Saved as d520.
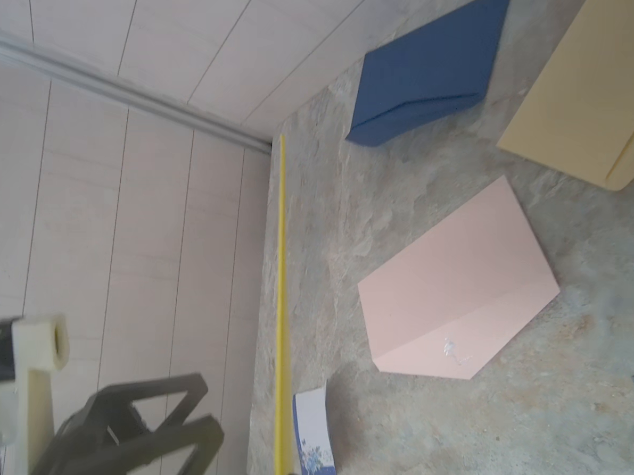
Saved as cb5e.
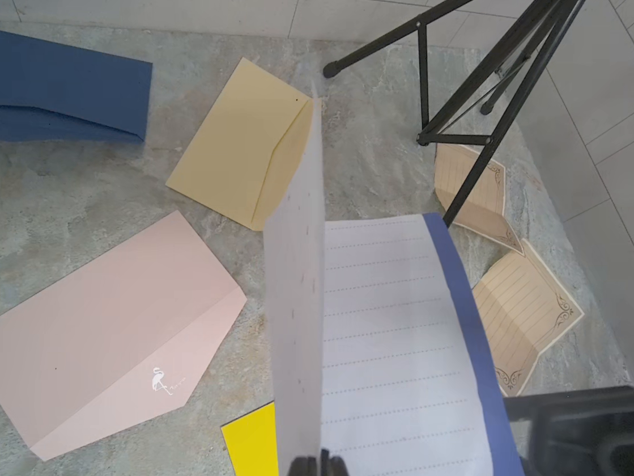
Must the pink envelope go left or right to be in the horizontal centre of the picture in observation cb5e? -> Right.
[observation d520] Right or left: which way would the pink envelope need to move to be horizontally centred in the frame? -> Left.
